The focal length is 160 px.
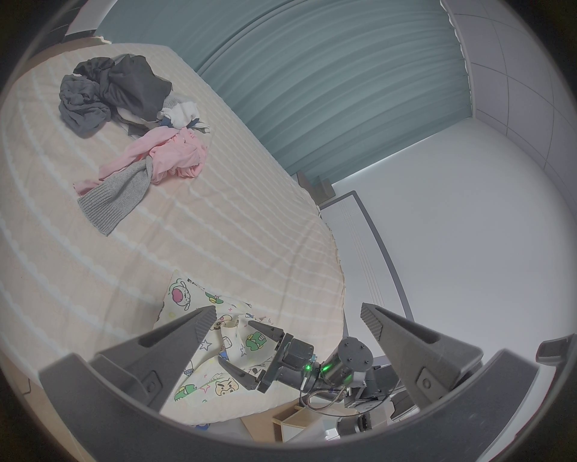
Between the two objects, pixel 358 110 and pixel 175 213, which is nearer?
pixel 175 213

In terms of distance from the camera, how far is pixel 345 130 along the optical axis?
130.9cm

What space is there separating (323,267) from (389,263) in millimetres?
541

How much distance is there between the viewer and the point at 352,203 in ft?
4.797

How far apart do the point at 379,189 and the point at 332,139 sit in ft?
2.220

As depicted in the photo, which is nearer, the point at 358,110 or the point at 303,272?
the point at 303,272

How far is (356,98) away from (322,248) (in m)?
1.365

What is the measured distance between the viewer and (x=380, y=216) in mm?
1218

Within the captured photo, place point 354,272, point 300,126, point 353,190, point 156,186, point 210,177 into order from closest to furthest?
point 156,186 < point 210,177 < point 354,272 < point 300,126 < point 353,190

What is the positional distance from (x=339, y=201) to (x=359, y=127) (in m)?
0.795

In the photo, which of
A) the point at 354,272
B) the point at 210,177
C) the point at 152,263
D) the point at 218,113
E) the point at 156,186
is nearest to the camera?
the point at 152,263

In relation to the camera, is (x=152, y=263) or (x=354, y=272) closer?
(x=152, y=263)

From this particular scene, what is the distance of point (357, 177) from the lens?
1.625m

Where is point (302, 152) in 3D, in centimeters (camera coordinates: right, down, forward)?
(15.1, -80.4, 149.3)

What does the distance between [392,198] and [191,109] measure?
1.529 meters

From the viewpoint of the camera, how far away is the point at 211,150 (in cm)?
55.5

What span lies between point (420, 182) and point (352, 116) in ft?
2.887

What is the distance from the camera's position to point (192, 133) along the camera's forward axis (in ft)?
1.268

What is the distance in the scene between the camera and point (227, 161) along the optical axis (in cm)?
62.7

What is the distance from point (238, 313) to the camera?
1.089 feet

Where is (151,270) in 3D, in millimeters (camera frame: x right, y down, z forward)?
(-265, 77, 237)

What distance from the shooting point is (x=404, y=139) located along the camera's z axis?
133.3 cm

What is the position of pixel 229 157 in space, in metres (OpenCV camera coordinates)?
(-0.266, -0.337, 0.650)
